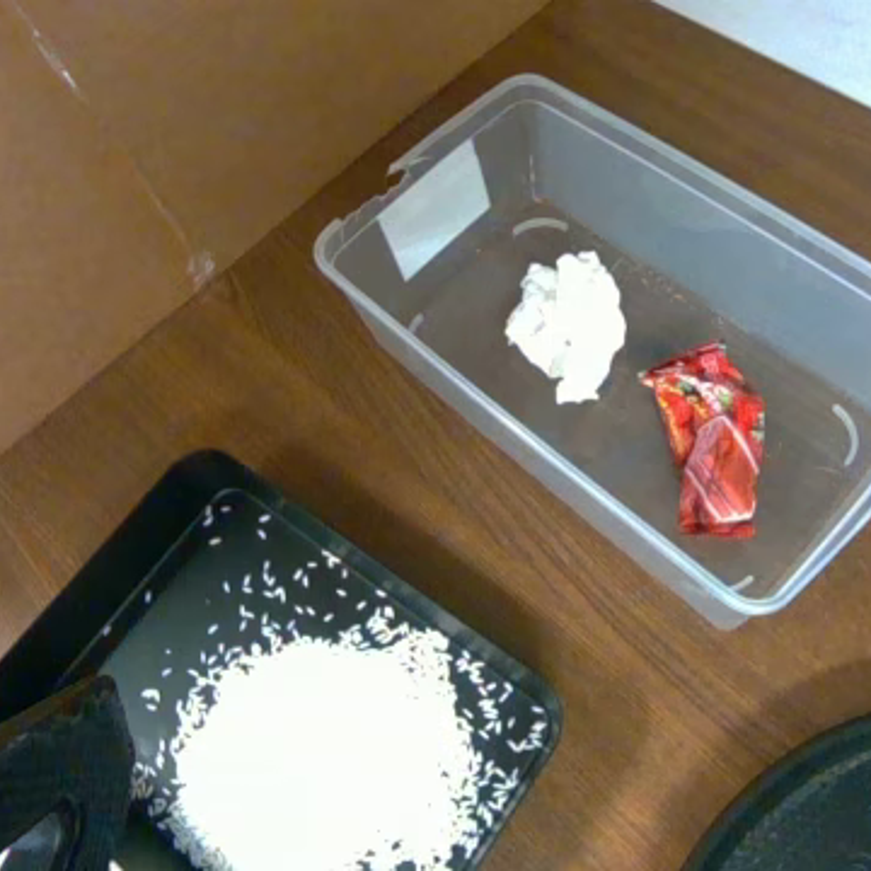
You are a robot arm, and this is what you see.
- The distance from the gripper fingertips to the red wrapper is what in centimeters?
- 36.6 centimetres
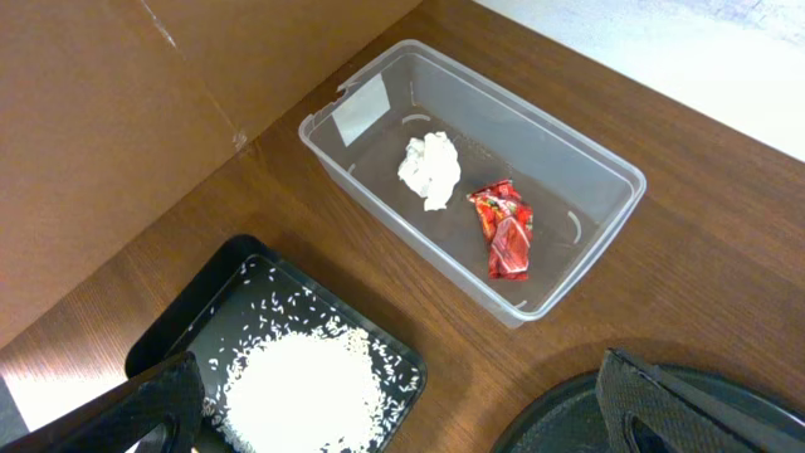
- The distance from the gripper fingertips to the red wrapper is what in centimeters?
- 36.4 centimetres
